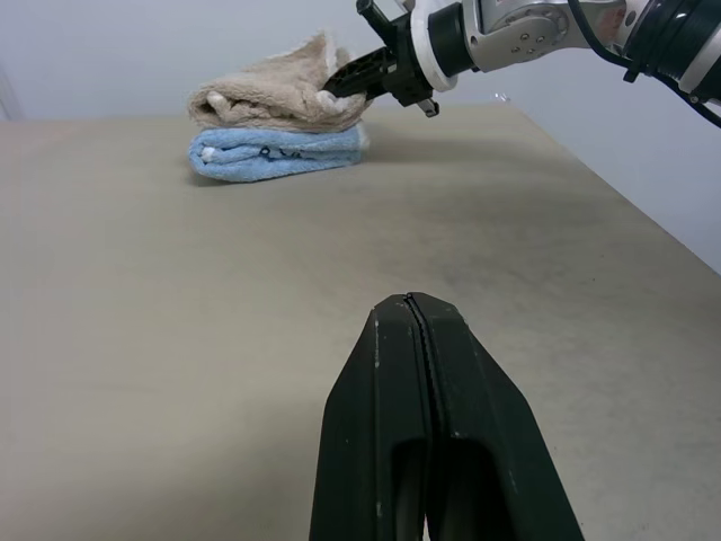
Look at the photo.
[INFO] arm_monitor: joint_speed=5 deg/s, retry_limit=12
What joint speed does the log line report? 5 deg/s
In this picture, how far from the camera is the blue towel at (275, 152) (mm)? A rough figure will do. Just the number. 367
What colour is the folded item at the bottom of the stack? Light blue
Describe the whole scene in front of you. A wide, pale tabletop stretches out in front of my closed dark gripper, with a plain light wall behind it. Near the far edge, two folded towels are stacked, a beige one on top of a blue one. Another robot arm reaches in from the upper right, with its black gripper at the beige towel.
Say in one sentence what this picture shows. A robot arm reaches towards a stack of two folded towels on a pale table, seen from above another gripper's closed dark jaws.
